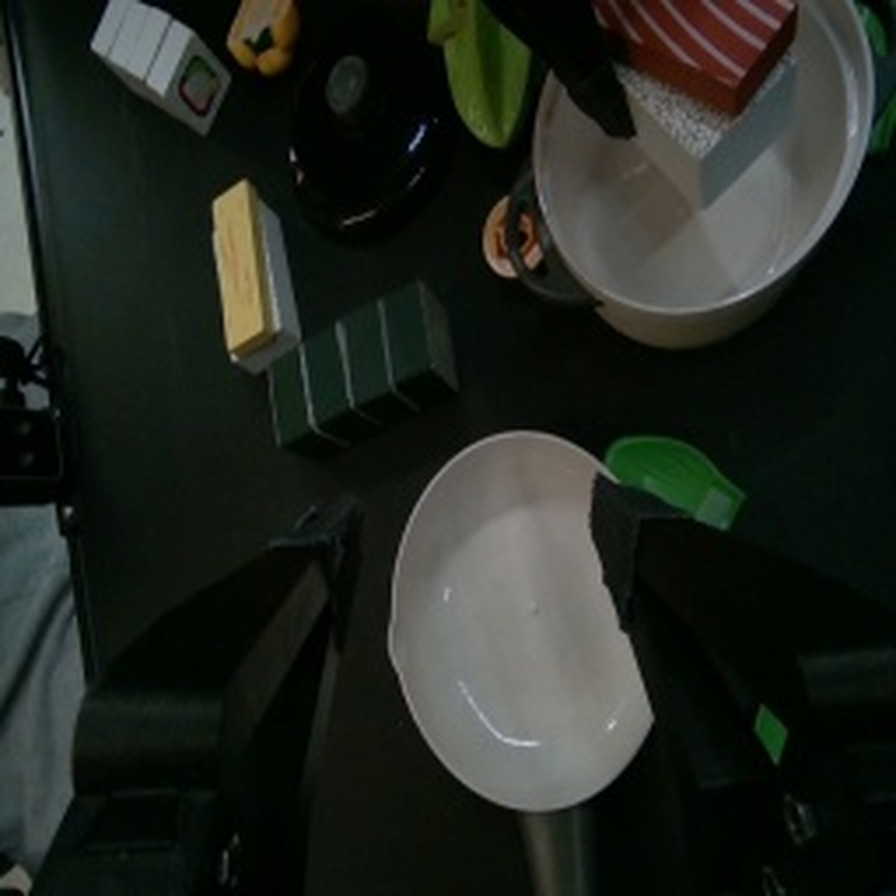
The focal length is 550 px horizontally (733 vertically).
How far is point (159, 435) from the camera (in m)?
0.363
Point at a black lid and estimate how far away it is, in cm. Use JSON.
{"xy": [369, 159], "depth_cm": 31.5}
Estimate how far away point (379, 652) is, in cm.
28.2
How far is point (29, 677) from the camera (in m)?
0.444
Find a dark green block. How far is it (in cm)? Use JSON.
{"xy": [369, 369], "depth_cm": 26.8}
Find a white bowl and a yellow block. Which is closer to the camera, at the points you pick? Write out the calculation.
White bowl: at (526, 670), depth ≈ 25.1 cm
Yellow block: at (250, 278), depth ≈ 31.2 cm
Comparison: 25.1 < 31.2
Answer: white bowl
